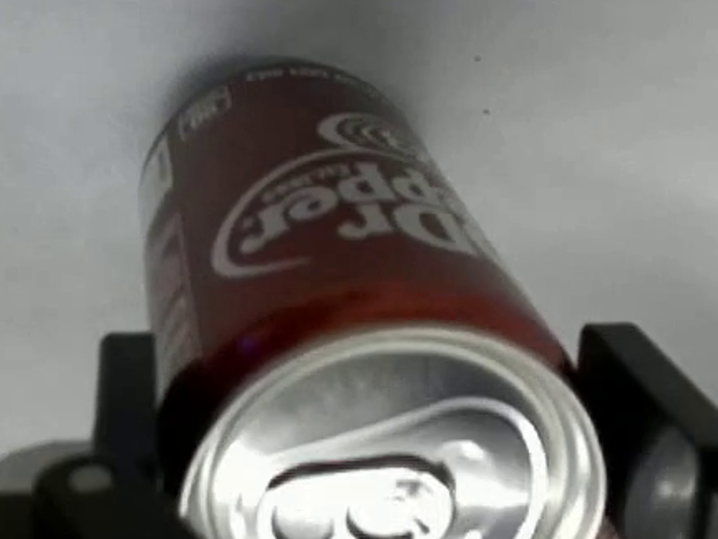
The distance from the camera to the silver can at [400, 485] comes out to 16cm.
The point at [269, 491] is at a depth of 15cm.
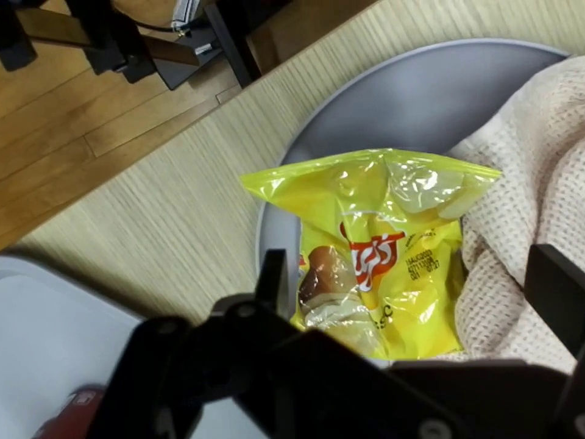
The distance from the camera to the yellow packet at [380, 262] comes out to 24cm.
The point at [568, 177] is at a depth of 23cm.
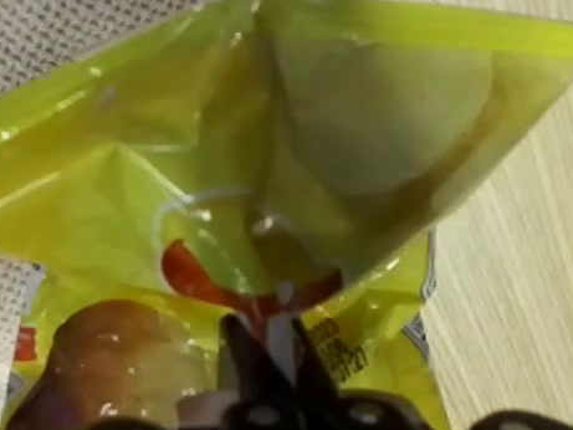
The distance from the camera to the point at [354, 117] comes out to 16cm.
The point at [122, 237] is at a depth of 16cm.
